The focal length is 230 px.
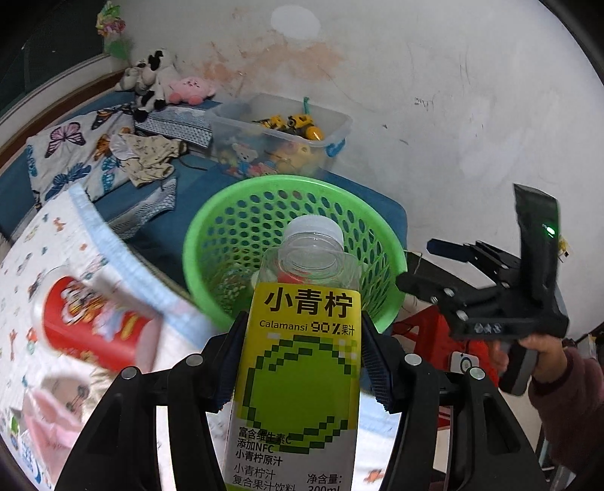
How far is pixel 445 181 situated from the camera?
720mm

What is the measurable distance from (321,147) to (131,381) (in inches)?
25.98

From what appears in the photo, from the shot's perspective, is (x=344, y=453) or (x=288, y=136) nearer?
(x=344, y=453)

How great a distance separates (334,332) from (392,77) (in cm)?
81.8

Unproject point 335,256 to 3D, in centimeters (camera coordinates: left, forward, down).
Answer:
(-1.8, 12.1, -0.1)

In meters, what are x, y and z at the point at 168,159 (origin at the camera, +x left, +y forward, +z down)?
(0.558, 0.803, -0.412)

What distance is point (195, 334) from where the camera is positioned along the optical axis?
194 mm

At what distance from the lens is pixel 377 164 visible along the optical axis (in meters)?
0.81

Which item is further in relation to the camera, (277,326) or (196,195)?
(196,195)

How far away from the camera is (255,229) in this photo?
0.38 m

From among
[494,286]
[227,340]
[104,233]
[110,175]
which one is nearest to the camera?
[227,340]

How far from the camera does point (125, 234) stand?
58.7 centimetres

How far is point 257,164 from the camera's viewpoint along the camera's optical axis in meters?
0.70

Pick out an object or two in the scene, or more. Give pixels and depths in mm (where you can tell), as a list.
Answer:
- red snack can [91, 329]
- clear empty juice bottle [302, 359]
- red stool [427, 340]: 479 mm
- green perforated basket [227, 227]: 323 mm

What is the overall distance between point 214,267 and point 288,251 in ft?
0.73

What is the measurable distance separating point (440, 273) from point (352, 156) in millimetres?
715

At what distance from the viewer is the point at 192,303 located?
8.19 inches

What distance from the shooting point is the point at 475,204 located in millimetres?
710
